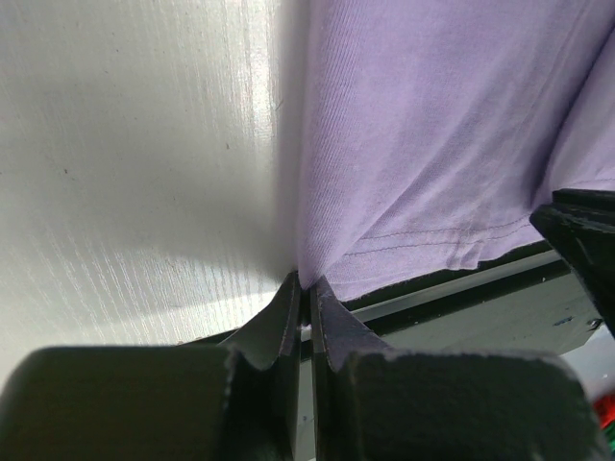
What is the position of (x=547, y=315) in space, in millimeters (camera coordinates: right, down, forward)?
(174, 56, 274)

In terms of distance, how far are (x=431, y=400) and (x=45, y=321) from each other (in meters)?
0.134

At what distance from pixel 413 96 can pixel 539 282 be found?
0.604ft

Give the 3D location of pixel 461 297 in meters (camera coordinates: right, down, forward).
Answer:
(0.089, 0.034, 0.220)

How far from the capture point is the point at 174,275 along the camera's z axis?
13.1cm

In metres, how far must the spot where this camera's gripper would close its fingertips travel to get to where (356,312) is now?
0.050

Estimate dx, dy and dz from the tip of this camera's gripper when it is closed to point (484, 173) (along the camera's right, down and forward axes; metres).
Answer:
(0.072, -0.043, 0.002)

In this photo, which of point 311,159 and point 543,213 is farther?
point 543,213

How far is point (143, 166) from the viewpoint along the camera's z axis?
0.103m

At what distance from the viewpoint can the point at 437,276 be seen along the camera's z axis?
0.199m

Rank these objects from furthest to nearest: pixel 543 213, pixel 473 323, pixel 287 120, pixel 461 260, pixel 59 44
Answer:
pixel 473 323 → pixel 461 260 → pixel 543 213 → pixel 287 120 → pixel 59 44

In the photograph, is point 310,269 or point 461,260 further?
point 461,260

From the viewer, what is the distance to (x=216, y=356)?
0.035 m

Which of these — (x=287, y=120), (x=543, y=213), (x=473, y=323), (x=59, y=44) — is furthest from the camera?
(x=473, y=323)

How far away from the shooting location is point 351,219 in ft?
0.434

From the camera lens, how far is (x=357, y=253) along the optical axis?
0.151 m

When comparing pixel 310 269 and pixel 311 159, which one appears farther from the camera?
pixel 310 269

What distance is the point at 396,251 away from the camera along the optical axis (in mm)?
160

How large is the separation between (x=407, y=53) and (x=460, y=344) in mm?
204

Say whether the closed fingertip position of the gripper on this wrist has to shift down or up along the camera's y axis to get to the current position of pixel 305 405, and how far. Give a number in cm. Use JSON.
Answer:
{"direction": "down", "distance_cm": 7.8}

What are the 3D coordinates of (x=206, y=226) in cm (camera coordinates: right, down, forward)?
(-3.3, -0.4, 12.2)

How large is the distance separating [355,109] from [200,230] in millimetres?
61

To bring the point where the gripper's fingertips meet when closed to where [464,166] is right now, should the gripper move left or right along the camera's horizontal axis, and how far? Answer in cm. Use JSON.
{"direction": "right", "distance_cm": 6.1}

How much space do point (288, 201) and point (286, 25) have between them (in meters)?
0.051

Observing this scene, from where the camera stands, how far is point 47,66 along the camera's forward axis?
82 millimetres

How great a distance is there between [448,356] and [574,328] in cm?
35.3

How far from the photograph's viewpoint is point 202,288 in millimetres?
139
